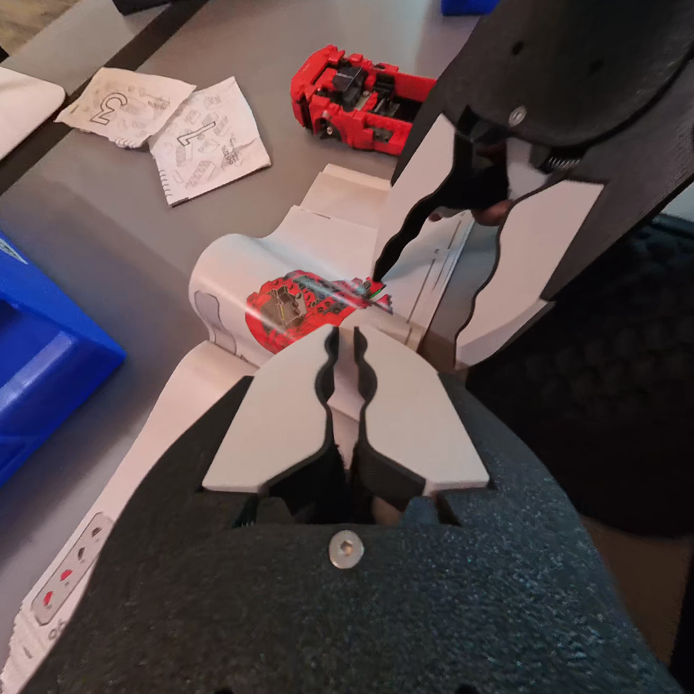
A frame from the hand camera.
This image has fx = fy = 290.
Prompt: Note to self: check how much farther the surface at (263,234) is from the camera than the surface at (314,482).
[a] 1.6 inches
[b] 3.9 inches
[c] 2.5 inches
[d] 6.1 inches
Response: d

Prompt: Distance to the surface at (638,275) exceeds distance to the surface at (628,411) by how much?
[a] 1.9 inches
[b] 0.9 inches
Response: b

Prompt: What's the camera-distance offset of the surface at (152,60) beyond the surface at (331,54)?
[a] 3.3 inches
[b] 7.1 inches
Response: a

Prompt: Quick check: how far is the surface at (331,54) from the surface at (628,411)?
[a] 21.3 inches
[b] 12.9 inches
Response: b

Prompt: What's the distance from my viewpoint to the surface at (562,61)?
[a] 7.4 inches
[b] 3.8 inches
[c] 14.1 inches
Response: b

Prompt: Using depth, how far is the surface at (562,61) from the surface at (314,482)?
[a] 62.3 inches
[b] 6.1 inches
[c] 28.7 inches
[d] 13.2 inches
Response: b

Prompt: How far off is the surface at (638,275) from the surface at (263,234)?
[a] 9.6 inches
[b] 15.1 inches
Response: a

